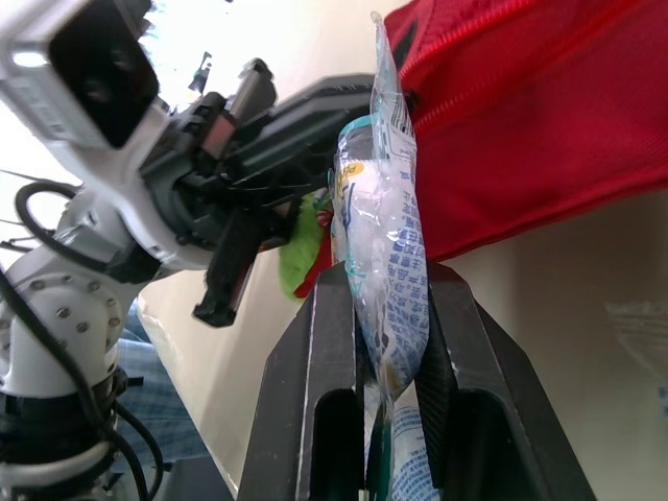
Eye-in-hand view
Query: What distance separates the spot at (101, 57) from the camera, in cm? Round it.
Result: Maybe 13 centimeters.
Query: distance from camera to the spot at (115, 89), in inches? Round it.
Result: Estimated at 5 inches.
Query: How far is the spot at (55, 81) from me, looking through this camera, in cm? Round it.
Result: 12 centimeters, roughly.
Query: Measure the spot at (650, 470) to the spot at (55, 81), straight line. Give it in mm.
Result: That's roughly 190 millimeters.
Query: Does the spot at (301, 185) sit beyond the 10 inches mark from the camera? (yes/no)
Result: No
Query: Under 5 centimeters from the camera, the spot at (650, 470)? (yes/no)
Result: No
